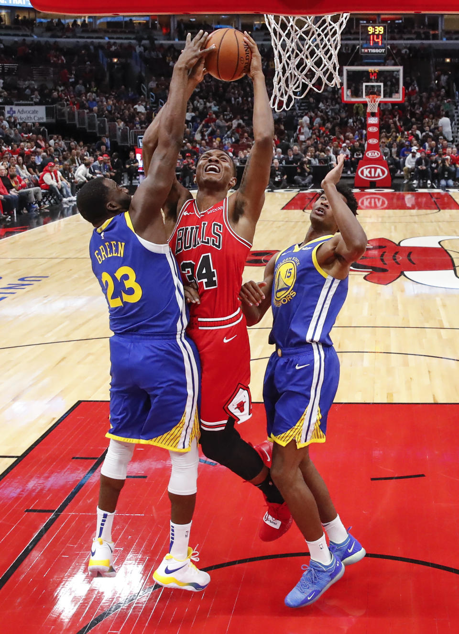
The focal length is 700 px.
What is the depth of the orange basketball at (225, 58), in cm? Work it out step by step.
Edges: (227, 27), (227, 81)
True size ≈ 26.4 cm
Apparent size = 81 - 27 = 54 px
Depth = focal length × true size / apparent size = 700 × 26.4 / 54 = 342.2 cm
